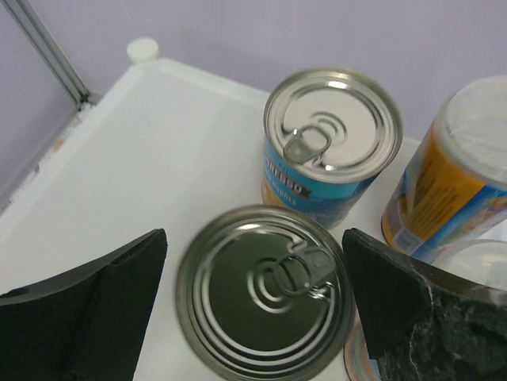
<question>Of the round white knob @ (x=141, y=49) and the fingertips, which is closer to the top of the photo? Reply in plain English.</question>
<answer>The round white knob @ (x=141, y=49) is closer to the top edge than the fingertips.</answer>
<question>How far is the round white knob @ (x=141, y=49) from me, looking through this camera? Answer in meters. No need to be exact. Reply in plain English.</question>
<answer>0.35 metres, roughly.</answer>
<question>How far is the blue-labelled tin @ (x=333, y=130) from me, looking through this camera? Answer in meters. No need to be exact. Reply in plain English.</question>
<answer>0.19 metres, roughly.</answer>
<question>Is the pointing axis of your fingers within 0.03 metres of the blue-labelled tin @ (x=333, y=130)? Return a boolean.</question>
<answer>False</answer>
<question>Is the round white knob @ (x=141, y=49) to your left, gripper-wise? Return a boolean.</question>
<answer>True</answer>
